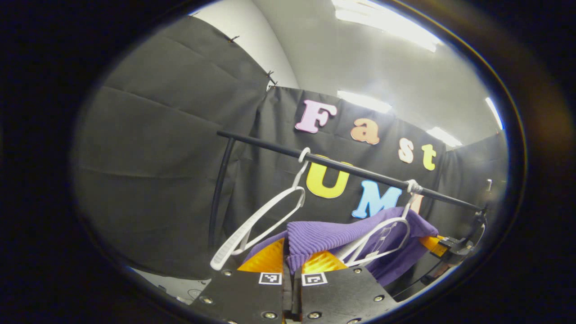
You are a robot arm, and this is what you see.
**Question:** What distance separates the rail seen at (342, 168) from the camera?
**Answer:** About 26.7cm

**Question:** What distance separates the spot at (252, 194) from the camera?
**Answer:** About 92.8cm

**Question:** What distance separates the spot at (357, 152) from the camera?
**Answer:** About 96.8cm

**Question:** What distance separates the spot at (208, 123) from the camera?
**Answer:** About 72.3cm

